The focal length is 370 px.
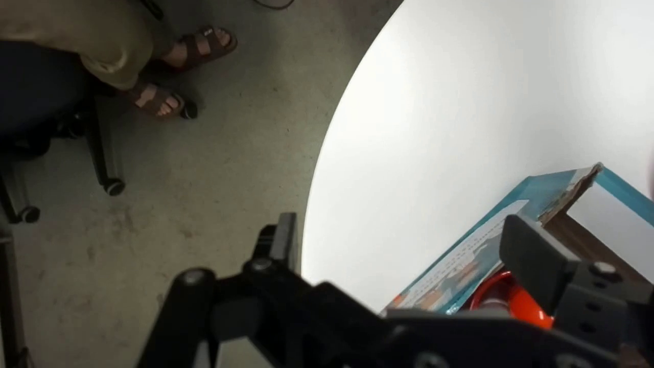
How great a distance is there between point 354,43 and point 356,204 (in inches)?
35.10

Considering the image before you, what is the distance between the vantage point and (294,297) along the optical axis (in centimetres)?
9.5

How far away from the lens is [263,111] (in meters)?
1.27

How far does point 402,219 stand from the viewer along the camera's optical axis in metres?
0.41

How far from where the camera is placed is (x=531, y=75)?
0.38 metres

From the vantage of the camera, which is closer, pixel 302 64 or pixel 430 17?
pixel 430 17

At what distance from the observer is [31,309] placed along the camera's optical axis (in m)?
1.53

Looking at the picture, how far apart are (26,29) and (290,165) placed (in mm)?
738

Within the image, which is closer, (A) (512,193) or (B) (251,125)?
(A) (512,193)

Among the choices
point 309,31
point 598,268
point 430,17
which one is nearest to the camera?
point 598,268

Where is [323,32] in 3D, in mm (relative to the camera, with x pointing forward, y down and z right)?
(1212, -489, -10)

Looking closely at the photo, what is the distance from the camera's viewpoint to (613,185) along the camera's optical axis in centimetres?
22.3

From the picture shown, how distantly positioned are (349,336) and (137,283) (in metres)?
1.55

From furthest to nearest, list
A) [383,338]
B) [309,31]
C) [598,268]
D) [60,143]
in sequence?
[60,143]
[309,31]
[598,268]
[383,338]

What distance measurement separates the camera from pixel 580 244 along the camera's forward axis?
238 millimetres

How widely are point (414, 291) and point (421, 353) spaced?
1.028 ft

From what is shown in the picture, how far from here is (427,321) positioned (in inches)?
3.71

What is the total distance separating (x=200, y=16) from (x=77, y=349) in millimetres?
1377

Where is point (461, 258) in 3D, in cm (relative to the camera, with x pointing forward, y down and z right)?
(32.7, 6.5, 11.7)

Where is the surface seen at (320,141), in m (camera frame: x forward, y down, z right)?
(1.222, -0.140, -0.021)

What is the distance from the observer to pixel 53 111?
0.95m

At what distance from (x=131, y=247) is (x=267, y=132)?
2.287 feet

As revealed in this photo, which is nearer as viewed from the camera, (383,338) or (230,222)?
(383,338)
